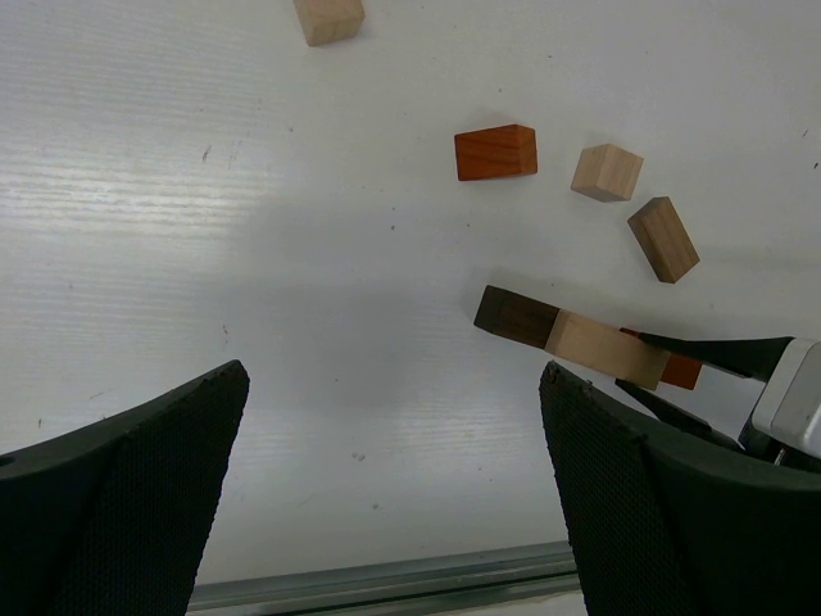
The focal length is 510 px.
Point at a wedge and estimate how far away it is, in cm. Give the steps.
Location: (497, 153)
Edges: (455, 156), (536, 148)
Size in the image = √((536 − 455)² + (156 − 148)²) = 81 px
Real size ≈ 5.4 cm
Distance from the camera = focal length × real size ÷ size in the image = 510 × 5.4 ÷ 81 = 34.0 cm
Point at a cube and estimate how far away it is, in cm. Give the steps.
Location: (606, 173)
Edges: (577, 163), (636, 182)
Size in the image = √((636 − 577)² + (182 − 163)²) = 62 px
Real size ≈ 4.1 cm
Distance from the camera = focal length × real size ÷ size in the image = 510 × 4.1 ÷ 62 = 33.7 cm
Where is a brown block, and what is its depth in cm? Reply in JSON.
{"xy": [663, 239], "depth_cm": 36.6}
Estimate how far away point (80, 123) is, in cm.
26.3
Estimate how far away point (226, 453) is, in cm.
13.8
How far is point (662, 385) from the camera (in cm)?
40.8
